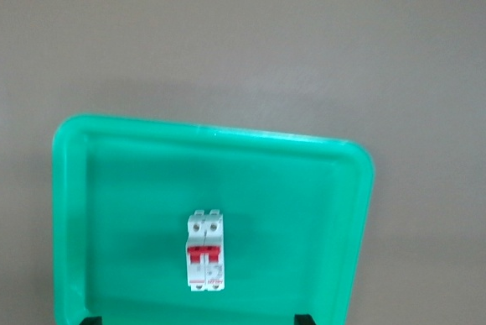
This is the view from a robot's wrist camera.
Relative to the green tray located at (291, 193), is the gripper on the right? (Y/N) N
Seen from the wrist camera, is moving the breaker toward the green tray located at (291, 193) a move to the right or to the left? right
With the green tray located at (291, 193) as the fixed target, is the breaker moved down or up in the image? up
Quick check: if the gripper pushes 8.1 cm straight ahead, do the fingertips stop short of the breaker? (Y/N) Y
